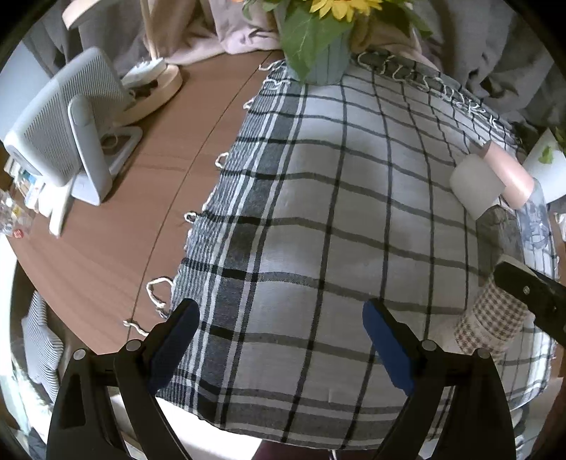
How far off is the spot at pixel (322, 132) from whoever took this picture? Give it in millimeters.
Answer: approx. 254 millimetres
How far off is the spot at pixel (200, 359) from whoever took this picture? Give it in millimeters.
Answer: approx. 160 millimetres
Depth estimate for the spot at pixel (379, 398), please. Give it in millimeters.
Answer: approx. 144 millimetres
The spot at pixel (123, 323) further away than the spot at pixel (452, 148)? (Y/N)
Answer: N
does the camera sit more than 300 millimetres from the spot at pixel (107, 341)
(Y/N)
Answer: N
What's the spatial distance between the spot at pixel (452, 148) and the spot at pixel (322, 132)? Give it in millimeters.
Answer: approx. 225 millimetres
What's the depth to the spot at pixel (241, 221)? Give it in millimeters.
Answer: approx. 208 millimetres
